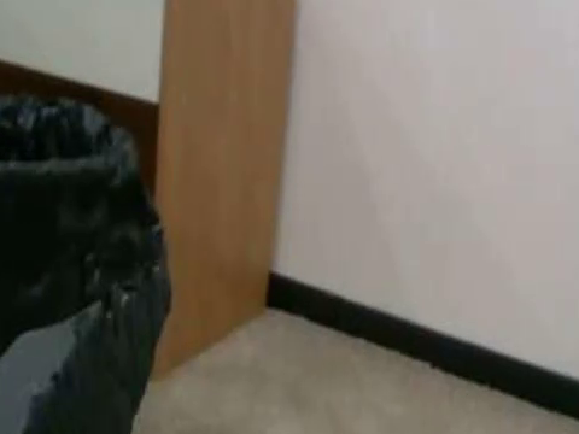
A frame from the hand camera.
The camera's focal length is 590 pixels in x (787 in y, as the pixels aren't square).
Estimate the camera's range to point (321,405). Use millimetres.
812 millimetres
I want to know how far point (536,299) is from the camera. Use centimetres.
88.3 centimetres
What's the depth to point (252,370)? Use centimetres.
87.6 centimetres
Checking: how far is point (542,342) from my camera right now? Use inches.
34.7 inches
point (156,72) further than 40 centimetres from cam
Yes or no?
yes
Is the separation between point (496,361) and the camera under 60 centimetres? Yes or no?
no
